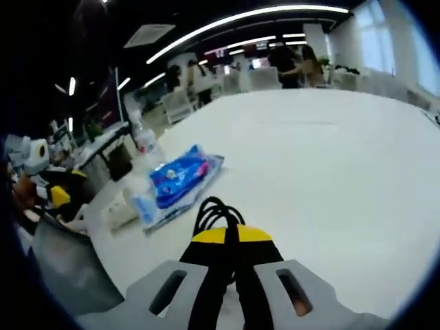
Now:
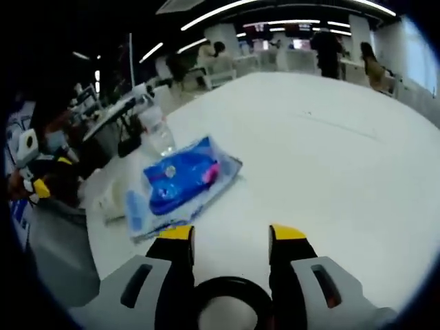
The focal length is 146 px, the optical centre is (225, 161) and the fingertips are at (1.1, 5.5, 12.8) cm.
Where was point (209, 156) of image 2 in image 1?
[199, 157]
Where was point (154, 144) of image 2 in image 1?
[150, 161]
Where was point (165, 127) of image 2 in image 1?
[158, 146]
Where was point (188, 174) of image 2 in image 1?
[185, 173]
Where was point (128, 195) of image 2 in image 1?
[135, 200]
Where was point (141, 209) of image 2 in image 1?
[149, 207]
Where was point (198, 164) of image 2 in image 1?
[191, 165]
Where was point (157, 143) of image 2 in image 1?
[152, 160]
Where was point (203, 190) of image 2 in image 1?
[198, 181]
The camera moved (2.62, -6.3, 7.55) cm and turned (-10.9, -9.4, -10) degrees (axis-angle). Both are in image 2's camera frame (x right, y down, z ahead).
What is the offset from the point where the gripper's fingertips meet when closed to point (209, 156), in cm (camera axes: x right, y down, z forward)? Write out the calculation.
In image 1: (199, 157)
Lens distortion: small
Without the rotation = (199, 157) rotated by (10.9, 9.4, 10) degrees = (226, 127)
Parallax in y = 127 − 156 = -29 px
Pixels from centre = 127 − 161 = -34 px
Depth = (focal length × move down − pixels from centre × move ahead) / parallax = (146 × (-6.3) − (-34) × 7.55) / (-29) = (-919.8 − (-256.7)) / (-29) = -663.1 / (-29) = 22.9 cm
Right of the camera = (x − centre x) × depth / focal length = (209 − 225) × 22.9 / 146 = -2.5 cm
Down from the camera = (y − centre y) × depth / focal length = (156 − 161) × 22.9 / 146 = -0.8 cm
Offset = (right, down, depth) − fingertips = (-2.5, -0.8, 22.9) − (1.1, 5.5, 12.8) = (-3.6, -6.3, 10.1) cm
If I closed now, would that point be between the fingertips? no
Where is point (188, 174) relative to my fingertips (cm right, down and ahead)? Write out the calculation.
In image 1: (185, 173)
Lens distortion: small
Without the rotation = (185, 173) rotated by (10.9, 9.4, 10) degrees = (211, 140)
Parallax in y = 140 − 174 = -34 px
Pixels from centre = 140 − 161 = -21 px
Depth = (focal length × move down − pixels from centre × move ahead) / parallax = (146 × (-6.3) − (-21) × 7.55) / (-34) = (-919.8 − (-158.55)) / (-34) = -761.25 / (-34) = 22.4 cm
Right of the camera ≈ -5.8 cm
Down from the camera ≈ 1.9 cm
Offset = (right, down, depth) − fingertips = (-5.8, 1.9, 22.4) − (1.1, 5.5, 12.8) = (-6.9, -3.6, 9.6) cm
If I closed now, would that point be between the fingertips? no
